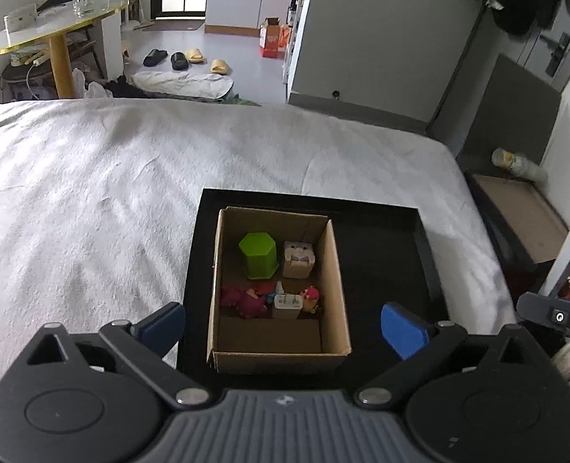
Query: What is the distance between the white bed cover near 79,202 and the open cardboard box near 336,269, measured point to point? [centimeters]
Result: Roughly 51.2 cm.
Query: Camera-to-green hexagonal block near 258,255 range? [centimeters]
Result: Roughly 43.5 cm.
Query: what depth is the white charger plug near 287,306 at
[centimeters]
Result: Roughly 41.2 cm.
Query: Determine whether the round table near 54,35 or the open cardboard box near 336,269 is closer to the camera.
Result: The open cardboard box.
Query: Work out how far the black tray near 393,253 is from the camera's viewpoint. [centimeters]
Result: Roughly 56.6 cm.
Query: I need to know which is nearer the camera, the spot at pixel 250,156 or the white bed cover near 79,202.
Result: The white bed cover near 79,202.
